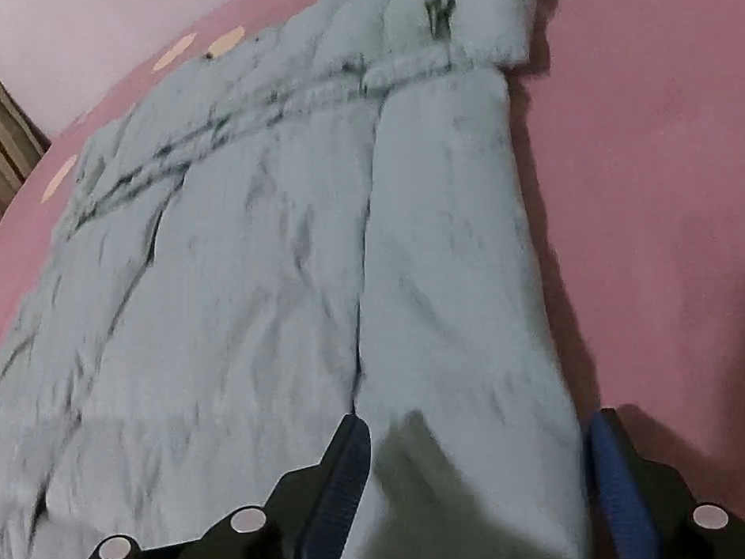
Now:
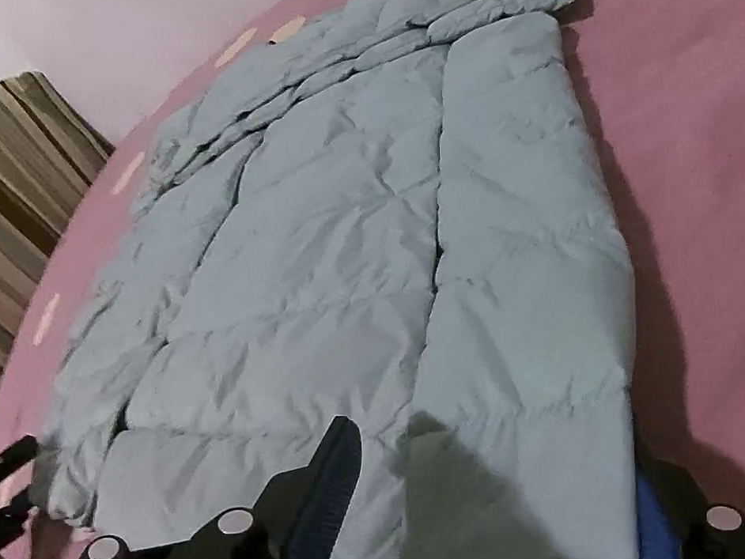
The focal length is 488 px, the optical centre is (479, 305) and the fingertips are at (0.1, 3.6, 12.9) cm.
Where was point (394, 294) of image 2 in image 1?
[310, 422]
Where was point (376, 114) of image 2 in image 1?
[300, 177]
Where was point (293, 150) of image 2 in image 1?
[211, 205]
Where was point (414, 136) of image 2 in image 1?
[339, 215]
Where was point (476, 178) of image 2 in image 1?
[404, 285]
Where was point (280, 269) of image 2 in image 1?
[193, 362]
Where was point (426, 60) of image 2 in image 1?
[359, 115]
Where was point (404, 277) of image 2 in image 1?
[321, 402]
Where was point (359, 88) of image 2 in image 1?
[284, 139]
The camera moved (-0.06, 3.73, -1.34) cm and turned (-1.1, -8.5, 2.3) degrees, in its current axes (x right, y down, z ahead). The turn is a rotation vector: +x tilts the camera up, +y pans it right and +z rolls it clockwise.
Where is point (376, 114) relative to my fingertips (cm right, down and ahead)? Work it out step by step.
Match in image 1: (300, 177)
Lens distortion: too large to triangulate
Estimated depth ≈ 23.5 cm
Right of the camera ≈ -5.4 cm
Down from the camera ≈ -9.9 cm
From the fingertips = (right, down, depth) − fingertips = (-5.4, -9.9, 23.5) − (0.1, 3.6, 12.9) = (-5.5, -13.5, 10.6) cm
Is that point where the fingertips would close? no
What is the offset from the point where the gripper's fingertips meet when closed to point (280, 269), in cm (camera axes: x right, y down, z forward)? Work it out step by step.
Match in image 1: (193, 362)
Lens distortion: too large to triangulate
Estimated depth ≈ 19.2 cm
Right of the camera ≈ -8.3 cm
Down from the camera ≈ -1.5 cm
From the fingertips = (right, down, depth) − fingertips = (-8.3, -1.5, 19.2) − (0.1, 3.6, 12.9) = (-8.4, -5.1, 6.3) cm
Is that point where the fingertips would close? no
